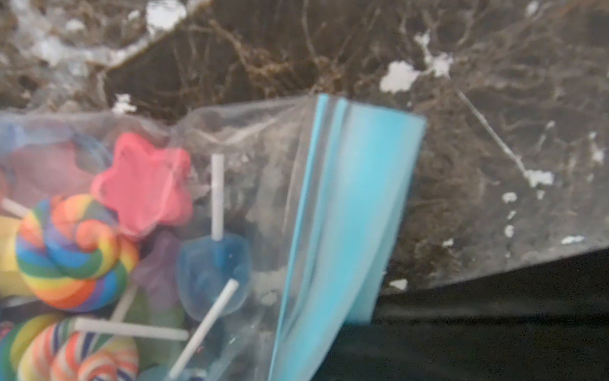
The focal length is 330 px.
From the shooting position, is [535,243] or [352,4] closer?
[352,4]

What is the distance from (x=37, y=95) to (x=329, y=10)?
7.6 cm

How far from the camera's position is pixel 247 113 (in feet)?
0.29

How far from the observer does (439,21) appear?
4.06 inches

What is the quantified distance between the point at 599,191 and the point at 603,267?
7.9 cm

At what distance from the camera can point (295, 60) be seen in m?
0.09

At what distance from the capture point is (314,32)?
9.3cm

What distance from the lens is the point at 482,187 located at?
4.54 inches

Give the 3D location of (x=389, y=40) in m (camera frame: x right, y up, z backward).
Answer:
(0.021, 0.036, -0.100)

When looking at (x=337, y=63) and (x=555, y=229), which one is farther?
(x=555, y=229)

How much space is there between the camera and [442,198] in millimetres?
112

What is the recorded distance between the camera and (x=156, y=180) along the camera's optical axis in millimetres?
73

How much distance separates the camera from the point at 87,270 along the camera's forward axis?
0.205 ft

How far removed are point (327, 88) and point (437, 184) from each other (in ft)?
0.14

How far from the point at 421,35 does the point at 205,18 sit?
58 millimetres

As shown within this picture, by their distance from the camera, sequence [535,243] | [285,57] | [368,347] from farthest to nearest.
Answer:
[535,243], [285,57], [368,347]

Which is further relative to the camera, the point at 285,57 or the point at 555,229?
the point at 555,229

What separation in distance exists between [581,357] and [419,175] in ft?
0.21

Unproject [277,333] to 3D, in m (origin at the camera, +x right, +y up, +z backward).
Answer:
(-0.007, -0.035, -0.083)

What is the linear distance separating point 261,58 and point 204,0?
0.02 metres

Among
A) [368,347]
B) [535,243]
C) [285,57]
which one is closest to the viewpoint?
[368,347]

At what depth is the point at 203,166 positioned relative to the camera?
0.08m

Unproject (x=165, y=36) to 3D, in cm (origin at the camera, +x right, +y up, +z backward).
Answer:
(-3.5, 3.5, -8.1)
